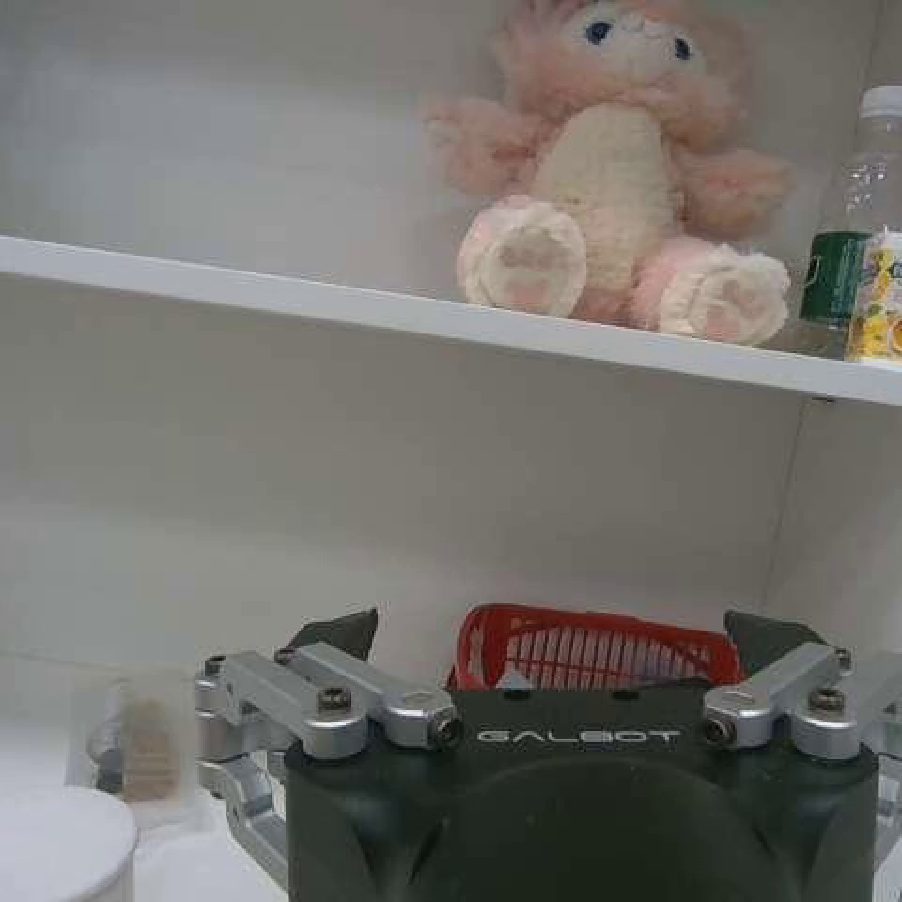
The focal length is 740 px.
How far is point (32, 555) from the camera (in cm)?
63.3
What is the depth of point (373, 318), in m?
0.37
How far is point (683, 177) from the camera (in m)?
0.50
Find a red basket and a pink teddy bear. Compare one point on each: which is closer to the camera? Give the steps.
Red basket: pixel (560, 649), depth ≈ 63.0 cm
Pink teddy bear: pixel (604, 164), depth ≈ 47.4 cm
Comparison: 47.4 < 63.0
Closer to the camera: pink teddy bear
